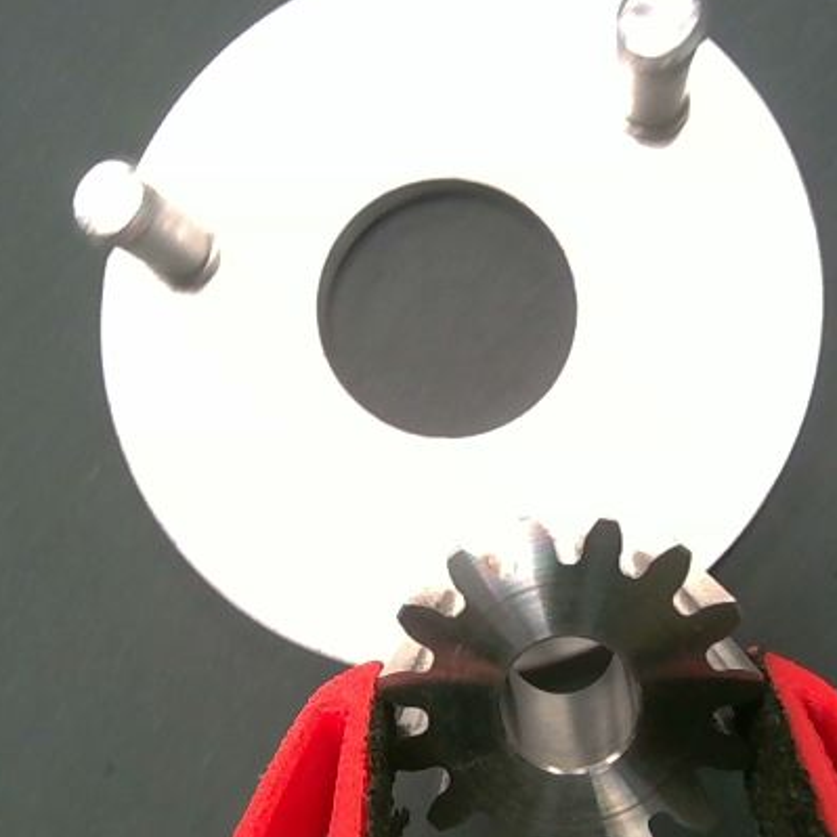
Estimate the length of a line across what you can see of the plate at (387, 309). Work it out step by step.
Actual size ≈ 13.3 cm
Edges: (105, 387), (805, 195)
Apparent size = sqrt((805 - 105)^2 + (387 - 195)^2) = 726 px
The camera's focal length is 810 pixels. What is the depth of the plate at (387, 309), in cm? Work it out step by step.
Depth = focal length * actual size / apparent size = 810 * 13.3 / 726 = 14.8 cm
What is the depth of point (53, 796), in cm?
15.8
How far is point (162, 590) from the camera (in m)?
0.157
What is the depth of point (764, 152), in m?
0.144
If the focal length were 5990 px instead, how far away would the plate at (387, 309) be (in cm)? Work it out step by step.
Depth = focal length * actual size / apparent size = 5990 * 13.3 / 726 = 109.7 cm
